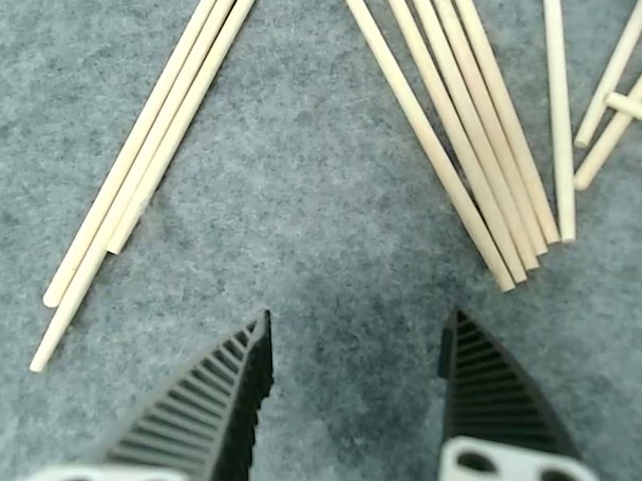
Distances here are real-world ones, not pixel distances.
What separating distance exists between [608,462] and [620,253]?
62 mm

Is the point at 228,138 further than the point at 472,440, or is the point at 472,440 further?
the point at 228,138

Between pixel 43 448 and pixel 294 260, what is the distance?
9.6 centimetres

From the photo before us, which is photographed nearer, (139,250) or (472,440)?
(472,440)

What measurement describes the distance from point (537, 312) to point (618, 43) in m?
0.098

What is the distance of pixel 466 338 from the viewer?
4.10 inches

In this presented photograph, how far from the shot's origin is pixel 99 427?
14.7 cm

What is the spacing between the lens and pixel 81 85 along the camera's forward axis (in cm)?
17.2

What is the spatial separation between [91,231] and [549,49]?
16.6 centimetres

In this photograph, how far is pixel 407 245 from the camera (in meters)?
0.155

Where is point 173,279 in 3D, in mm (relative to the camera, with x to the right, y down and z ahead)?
(-48, 13, 156)

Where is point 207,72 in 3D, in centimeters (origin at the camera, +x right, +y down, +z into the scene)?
(-4.0, -5.9, 16.8)

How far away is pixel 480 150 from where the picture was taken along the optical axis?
0.516ft

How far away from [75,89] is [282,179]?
0.084 m

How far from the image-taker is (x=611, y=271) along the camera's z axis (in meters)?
0.151

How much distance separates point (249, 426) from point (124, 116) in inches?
4.70

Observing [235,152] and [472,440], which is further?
[235,152]

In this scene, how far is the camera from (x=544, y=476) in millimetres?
68

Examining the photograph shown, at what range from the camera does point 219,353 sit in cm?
10.8

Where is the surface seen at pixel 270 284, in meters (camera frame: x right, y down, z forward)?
(-0.016, 0.014, 0.154)

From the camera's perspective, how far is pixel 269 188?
0.528 feet
